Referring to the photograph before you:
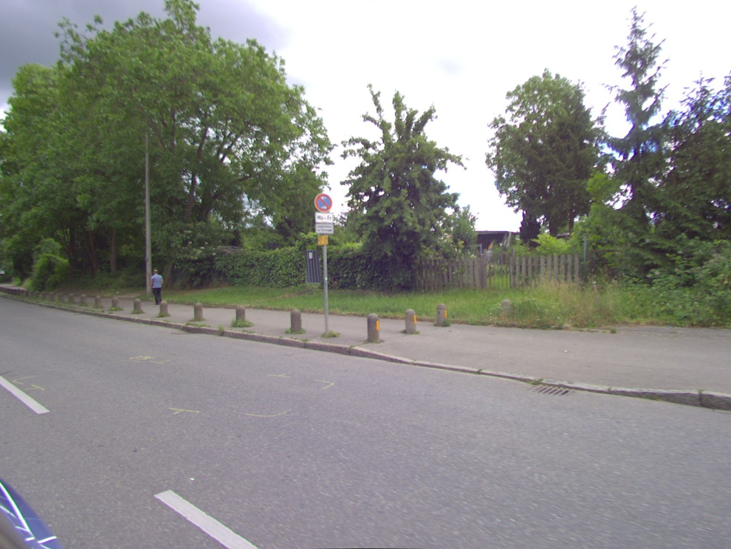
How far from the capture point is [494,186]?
120 ft

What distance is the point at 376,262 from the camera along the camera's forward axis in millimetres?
18394

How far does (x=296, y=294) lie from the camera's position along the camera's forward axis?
2292cm

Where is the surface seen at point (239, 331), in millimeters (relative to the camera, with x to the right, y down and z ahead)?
(-3372, 1472, 12225)

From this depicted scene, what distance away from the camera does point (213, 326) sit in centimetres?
1332

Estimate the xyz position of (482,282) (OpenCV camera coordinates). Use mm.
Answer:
(4641, 308, 17988)

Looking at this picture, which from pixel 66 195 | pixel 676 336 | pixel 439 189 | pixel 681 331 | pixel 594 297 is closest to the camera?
pixel 676 336

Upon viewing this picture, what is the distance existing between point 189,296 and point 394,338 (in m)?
19.9

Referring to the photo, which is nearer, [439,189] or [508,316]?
[508,316]

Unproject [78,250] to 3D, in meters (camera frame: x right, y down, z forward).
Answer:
(-24.51, -1.96, 39.24)

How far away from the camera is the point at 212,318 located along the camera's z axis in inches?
627

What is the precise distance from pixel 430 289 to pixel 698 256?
938 cm

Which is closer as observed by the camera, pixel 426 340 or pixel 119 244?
pixel 426 340

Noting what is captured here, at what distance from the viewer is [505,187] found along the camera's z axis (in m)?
35.0

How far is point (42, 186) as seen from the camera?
31.4 metres

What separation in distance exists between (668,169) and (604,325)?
6494 mm

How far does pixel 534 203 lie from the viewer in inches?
1130

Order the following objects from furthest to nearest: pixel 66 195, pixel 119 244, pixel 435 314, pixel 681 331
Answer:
pixel 119 244 → pixel 66 195 → pixel 435 314 → pixel 681 331

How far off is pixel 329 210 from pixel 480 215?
21.5 metres

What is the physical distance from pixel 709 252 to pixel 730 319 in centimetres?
248

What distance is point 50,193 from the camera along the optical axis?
31.2 metres

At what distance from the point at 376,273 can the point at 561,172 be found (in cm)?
1386

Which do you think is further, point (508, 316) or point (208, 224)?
point (208, 224)
